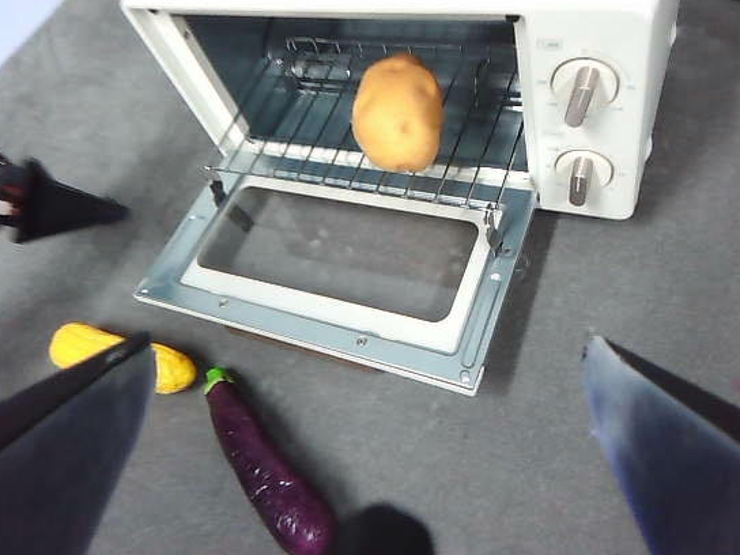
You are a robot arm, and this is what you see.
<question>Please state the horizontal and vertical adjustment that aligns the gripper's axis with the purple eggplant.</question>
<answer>That's 43 mm to the left and 222 mm down.</answer>
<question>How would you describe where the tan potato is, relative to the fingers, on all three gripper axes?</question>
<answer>It's 18 mm to the right, 5 mm up and 295 mm forward.</answer>
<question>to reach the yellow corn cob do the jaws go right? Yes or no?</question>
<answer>no</answer>
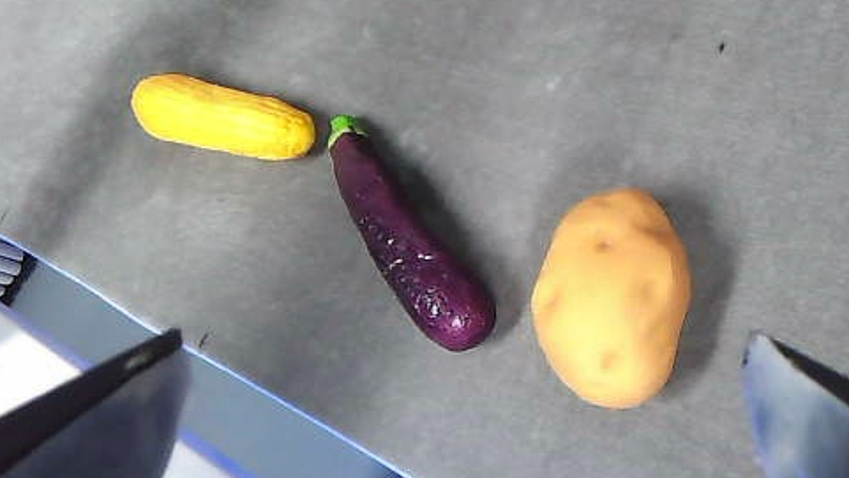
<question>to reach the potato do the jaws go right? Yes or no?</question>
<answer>yes</answer>
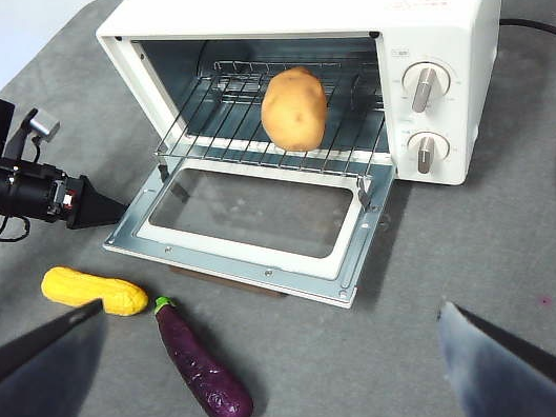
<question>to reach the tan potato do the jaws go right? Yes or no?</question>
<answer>yes</answer>
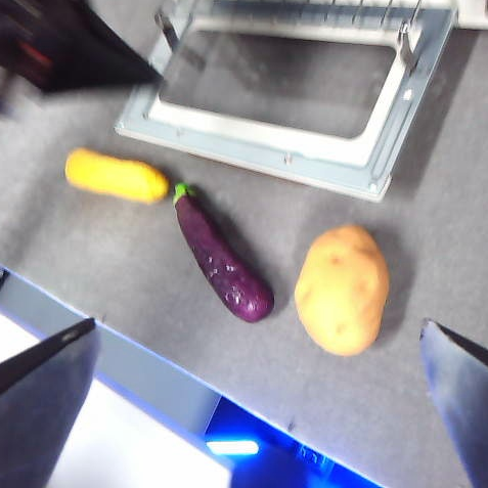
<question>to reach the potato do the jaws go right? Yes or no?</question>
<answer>yes</answer>
